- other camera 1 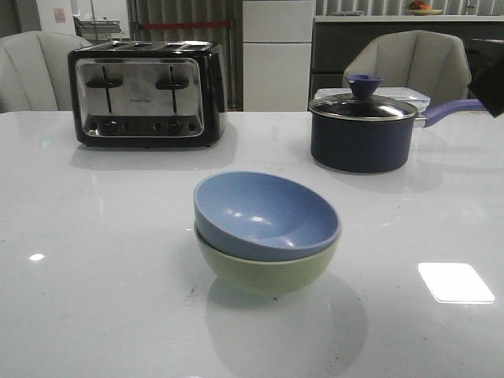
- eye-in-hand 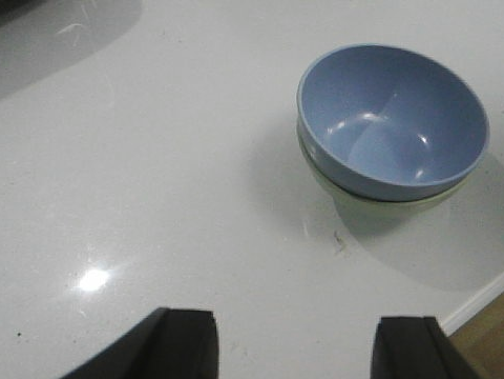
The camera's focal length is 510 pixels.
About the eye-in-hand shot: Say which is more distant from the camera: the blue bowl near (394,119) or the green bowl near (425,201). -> blue bowl
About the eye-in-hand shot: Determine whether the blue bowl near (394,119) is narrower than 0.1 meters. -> No
